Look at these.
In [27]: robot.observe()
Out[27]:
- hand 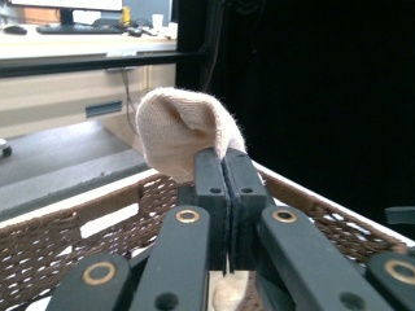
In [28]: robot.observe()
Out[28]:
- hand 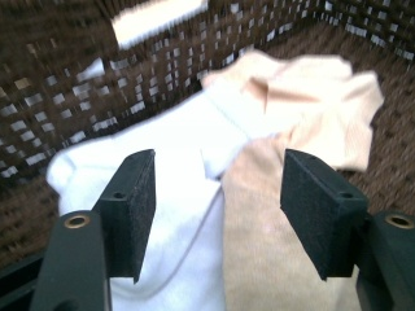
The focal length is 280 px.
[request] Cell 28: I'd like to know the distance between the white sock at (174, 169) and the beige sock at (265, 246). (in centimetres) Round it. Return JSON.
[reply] {"result_cm": 7}
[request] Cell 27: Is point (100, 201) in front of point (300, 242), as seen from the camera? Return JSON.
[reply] {"result": false}
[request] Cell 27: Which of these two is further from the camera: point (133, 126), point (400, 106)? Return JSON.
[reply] {"result": "point (133, 126)"}
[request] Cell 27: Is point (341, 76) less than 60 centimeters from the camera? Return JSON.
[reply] {"result": false}
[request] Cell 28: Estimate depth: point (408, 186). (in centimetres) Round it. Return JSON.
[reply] {"result_cm": 20}
